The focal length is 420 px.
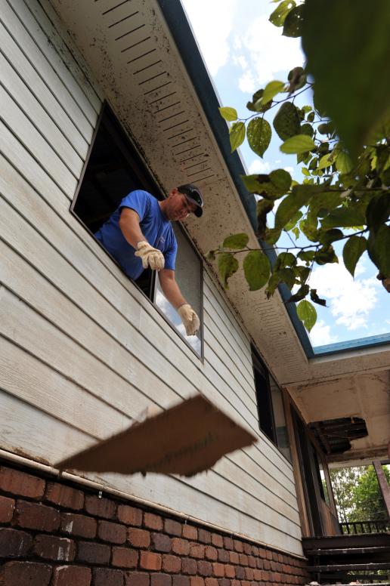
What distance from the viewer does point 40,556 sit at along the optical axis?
54.6 inches

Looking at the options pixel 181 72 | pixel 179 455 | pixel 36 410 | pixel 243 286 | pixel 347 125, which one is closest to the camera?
pixel 347 125

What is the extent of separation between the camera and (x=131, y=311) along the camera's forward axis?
2430 millimetres

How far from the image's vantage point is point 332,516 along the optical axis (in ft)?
33.4

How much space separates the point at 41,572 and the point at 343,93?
166 centimetres

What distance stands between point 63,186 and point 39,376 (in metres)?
0.97

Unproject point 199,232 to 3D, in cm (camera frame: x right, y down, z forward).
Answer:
(5, -56, 384)

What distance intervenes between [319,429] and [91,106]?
8720mm

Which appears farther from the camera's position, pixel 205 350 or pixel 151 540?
pixel 205 350

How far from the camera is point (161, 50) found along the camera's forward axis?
2564 millimetres

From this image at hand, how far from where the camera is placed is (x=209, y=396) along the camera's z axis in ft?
11.1

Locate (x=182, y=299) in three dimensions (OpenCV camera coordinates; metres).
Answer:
(-0.08, 0.04, 2.83)

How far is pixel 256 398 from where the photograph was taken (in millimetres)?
4965

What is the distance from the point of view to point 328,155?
131 cm

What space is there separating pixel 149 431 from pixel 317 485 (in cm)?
788

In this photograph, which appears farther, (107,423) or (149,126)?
(149,126)

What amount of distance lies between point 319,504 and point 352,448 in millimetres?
3438

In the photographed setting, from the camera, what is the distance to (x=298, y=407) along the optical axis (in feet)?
25.7

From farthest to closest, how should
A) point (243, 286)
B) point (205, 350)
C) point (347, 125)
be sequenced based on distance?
point (243, 286), point (205, 350), point (347, 125)

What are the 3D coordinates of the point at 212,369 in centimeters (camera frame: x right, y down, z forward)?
(15, 66, 360)

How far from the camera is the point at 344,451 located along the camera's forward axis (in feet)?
36.2

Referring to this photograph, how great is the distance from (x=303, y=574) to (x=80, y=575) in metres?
4.71
